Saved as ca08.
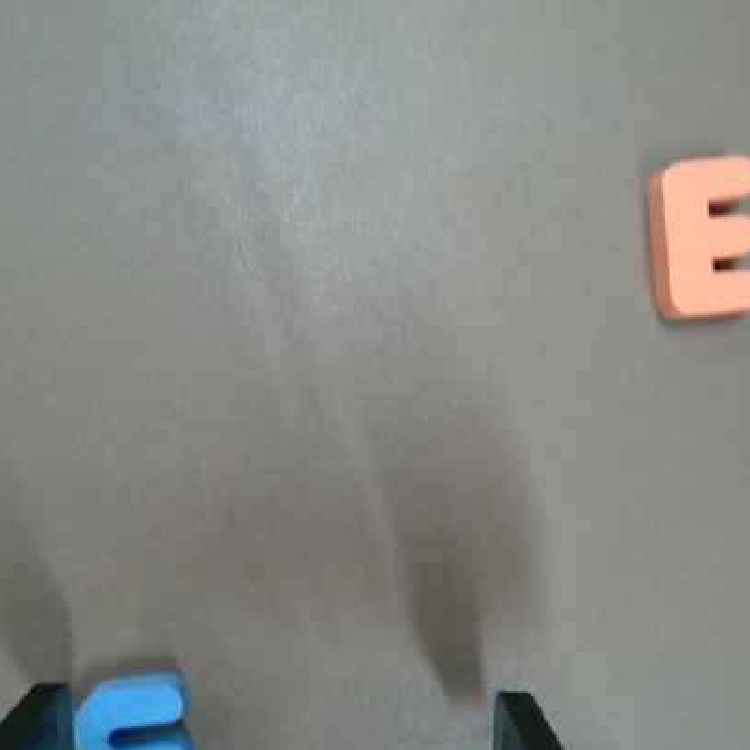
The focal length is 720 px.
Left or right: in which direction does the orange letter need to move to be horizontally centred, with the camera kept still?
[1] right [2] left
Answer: [2] left
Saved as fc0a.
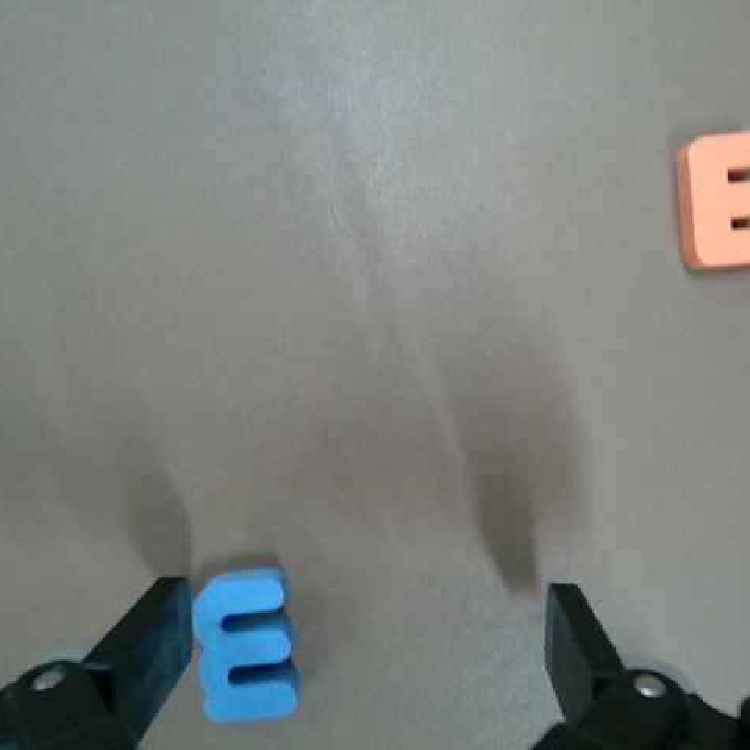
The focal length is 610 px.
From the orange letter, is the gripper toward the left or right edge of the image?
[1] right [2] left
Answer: [2] left
